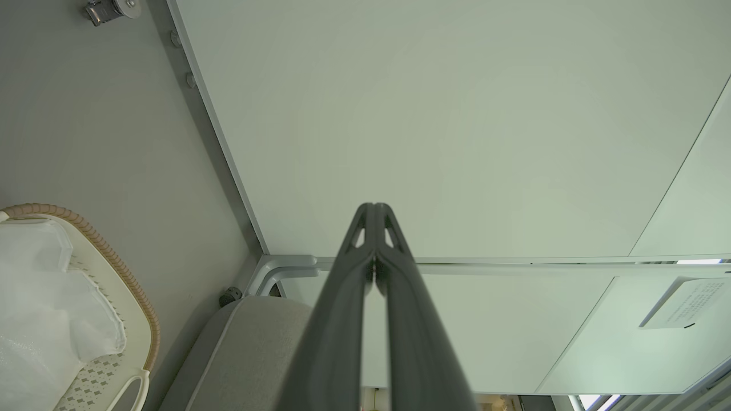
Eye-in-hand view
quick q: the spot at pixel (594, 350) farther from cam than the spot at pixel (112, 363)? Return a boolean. true
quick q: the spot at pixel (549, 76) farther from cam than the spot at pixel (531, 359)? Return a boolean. false
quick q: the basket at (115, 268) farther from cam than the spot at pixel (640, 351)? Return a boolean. false
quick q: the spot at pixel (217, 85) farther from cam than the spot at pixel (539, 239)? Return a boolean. false
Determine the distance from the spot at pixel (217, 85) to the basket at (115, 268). Measured in 3D, the distance from the spot at pixel (217, 85) to the basket at (115, 268) is 438 mm.
